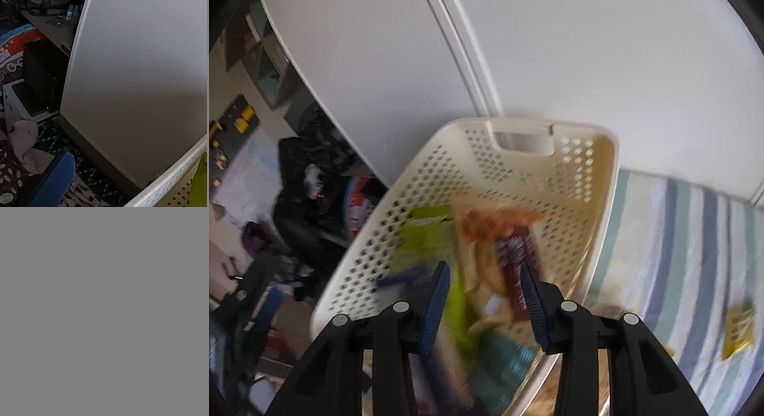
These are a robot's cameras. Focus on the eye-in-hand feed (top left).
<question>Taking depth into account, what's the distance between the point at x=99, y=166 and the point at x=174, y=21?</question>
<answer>about 20.0 in</answer>
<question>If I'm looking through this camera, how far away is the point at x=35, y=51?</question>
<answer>about 29.8 in</answer>
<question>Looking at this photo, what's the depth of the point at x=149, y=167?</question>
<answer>about 21.4 in</answer>
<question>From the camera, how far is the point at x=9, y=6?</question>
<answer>about 33.4 in</answer>
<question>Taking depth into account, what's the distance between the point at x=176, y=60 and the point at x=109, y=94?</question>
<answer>about 8.2 in</answer>
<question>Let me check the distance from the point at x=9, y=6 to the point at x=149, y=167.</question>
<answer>about 33.9 in</answer>
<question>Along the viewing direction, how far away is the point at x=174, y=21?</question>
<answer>about 14.2 in</answer>
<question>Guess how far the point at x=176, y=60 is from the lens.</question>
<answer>about 15.2 in</answer>
